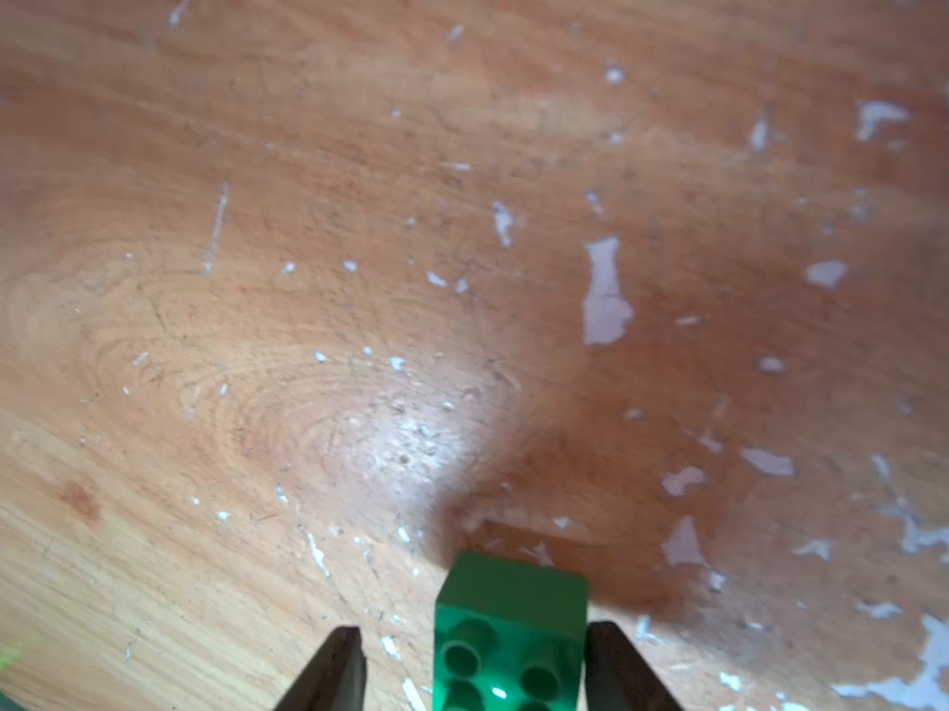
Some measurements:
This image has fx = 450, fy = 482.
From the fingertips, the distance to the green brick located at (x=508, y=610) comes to 0.010 meters.
